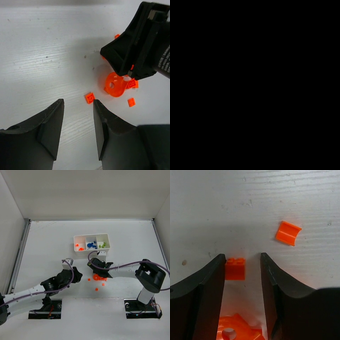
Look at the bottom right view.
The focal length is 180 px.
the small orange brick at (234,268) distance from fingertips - 13 mm
